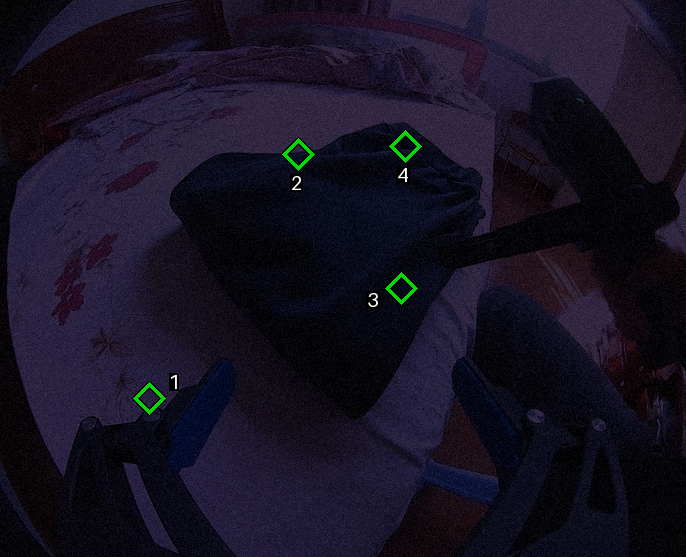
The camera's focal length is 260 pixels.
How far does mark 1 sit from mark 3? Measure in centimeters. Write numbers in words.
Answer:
twenty centimetres
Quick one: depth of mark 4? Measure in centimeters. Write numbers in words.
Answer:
twenty-seven centimetres
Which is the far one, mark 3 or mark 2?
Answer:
mark 2
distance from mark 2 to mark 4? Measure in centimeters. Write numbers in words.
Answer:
thirteen centimetres
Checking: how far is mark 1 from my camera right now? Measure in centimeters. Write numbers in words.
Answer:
fourteen centimetres
